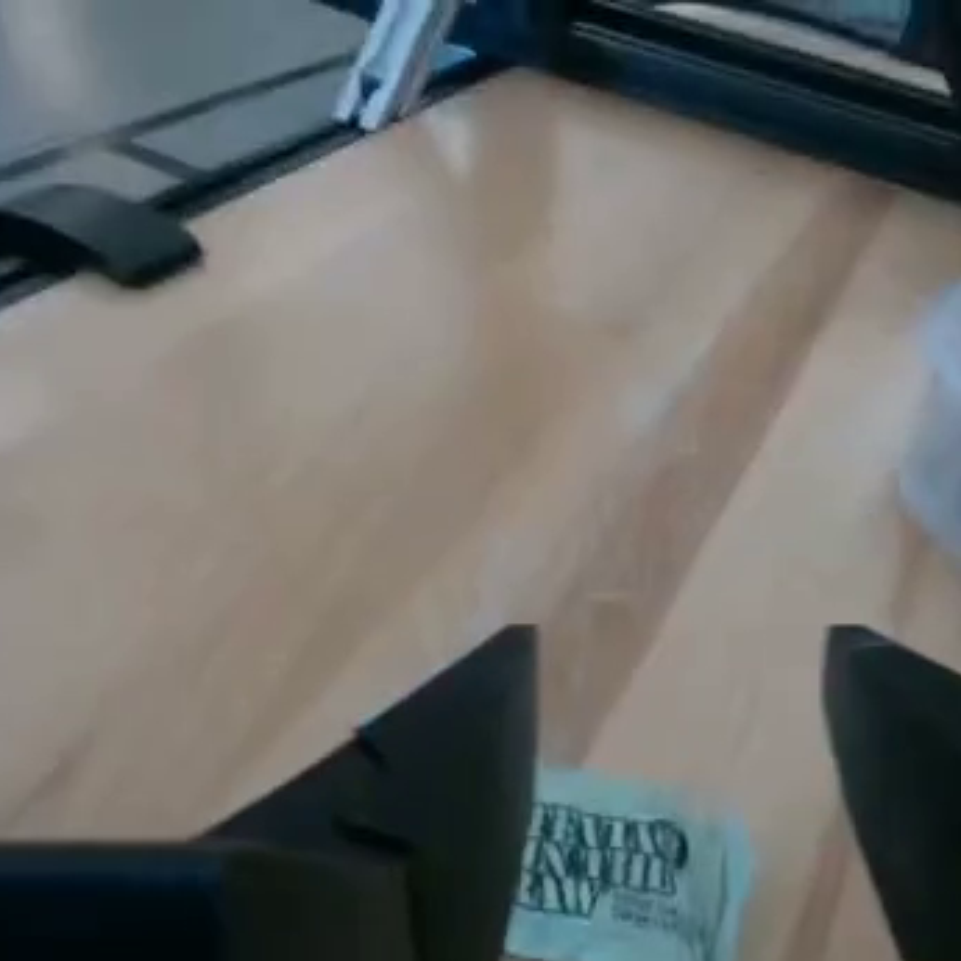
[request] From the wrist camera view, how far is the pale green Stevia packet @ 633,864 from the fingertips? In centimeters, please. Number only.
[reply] 5.1
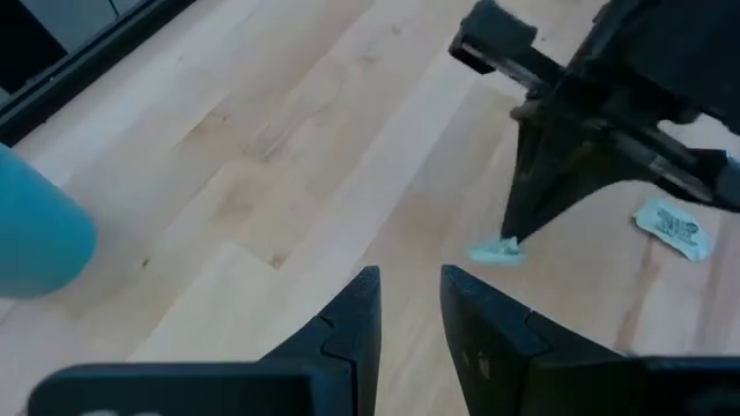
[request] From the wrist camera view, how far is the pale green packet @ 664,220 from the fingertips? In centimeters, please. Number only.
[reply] 29.1
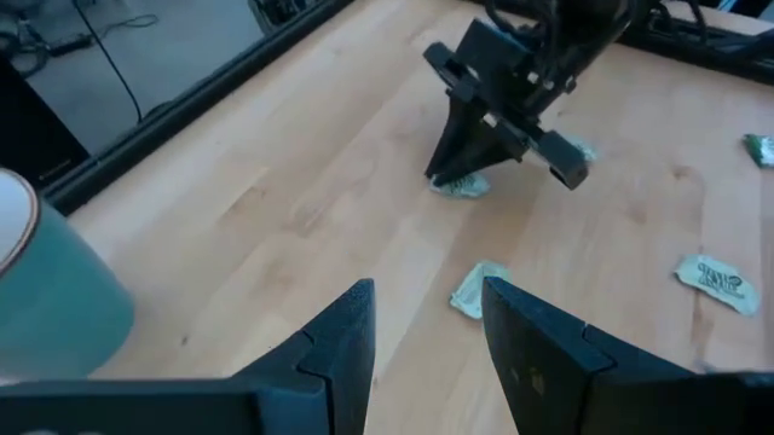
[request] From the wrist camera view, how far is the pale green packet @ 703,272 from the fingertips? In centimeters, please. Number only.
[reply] 31.4
